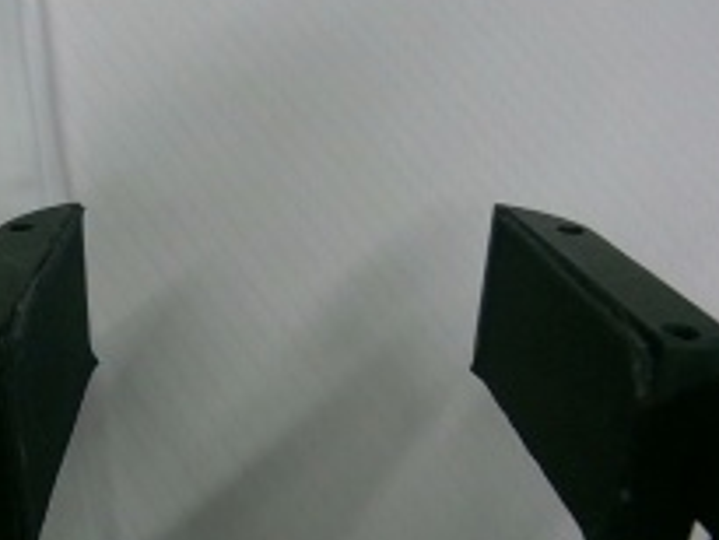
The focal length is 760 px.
For the spot at pixel (573, 99) and the spot at pixel (310, 296), whose distance to the camera is larger?
Answer:
spot at pixel (573, 99)
Find the distance between the spot at pixel (583, 127) and the camera. (in metres) Digits only.
Answer:
0.146
Say how far the spot at pixel (573, 99) is from the spot at pixel (310, 296). (in metres) Digits only.
Answer:
0.063
